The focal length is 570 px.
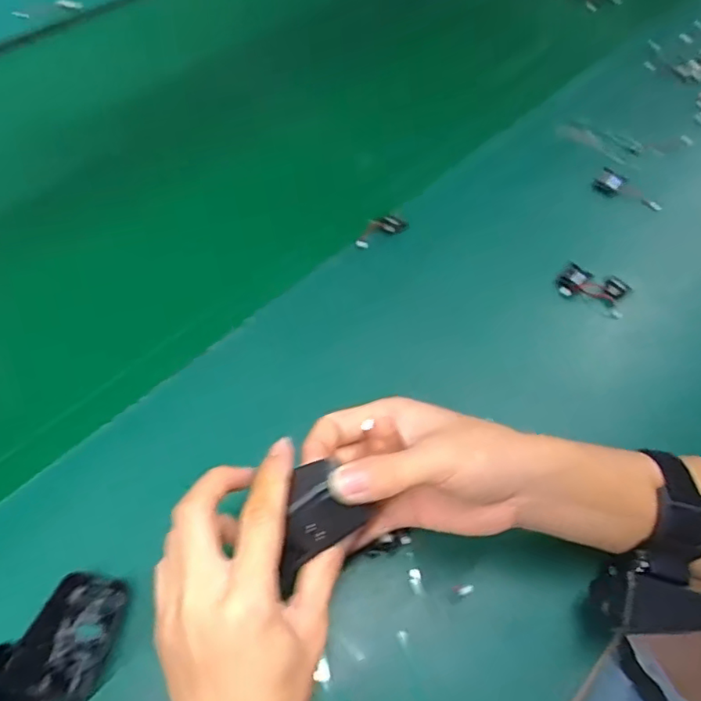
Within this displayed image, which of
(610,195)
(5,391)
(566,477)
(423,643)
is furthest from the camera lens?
(5,391)

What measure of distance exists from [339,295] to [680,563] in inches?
21.15

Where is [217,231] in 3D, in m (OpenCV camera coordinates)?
(-0.191, -0.171, 0.823)

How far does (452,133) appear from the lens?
642mm

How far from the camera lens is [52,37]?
0.726m

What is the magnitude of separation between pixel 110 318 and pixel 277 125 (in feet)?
1.223

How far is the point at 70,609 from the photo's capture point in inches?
14.09

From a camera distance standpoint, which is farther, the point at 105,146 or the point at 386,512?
the point at 105,146

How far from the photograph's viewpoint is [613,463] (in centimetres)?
32.3

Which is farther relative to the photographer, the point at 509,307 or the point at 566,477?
the point at 509,307

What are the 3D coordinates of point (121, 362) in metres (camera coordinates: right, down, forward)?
(-0.341, 0.018, 0.855)

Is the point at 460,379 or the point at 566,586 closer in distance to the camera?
the point at 566,586

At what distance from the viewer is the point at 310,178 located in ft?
2.442

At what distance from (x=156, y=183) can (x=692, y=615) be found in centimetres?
77.6

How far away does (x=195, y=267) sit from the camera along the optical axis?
2.754ft

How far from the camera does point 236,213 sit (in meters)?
0.807

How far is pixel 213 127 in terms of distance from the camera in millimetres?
770

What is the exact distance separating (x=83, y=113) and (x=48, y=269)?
0.722 ft

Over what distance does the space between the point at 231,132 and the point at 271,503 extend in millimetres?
617

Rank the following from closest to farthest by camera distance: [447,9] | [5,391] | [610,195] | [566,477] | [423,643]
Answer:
[566,477]
[423,643]
[610,195]
[447,9]
[5,391]

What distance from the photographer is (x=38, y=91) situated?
0.744m

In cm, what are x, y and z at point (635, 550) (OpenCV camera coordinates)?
(16.8, 11.8, 33.7)

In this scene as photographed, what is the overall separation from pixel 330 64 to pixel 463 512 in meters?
0.566
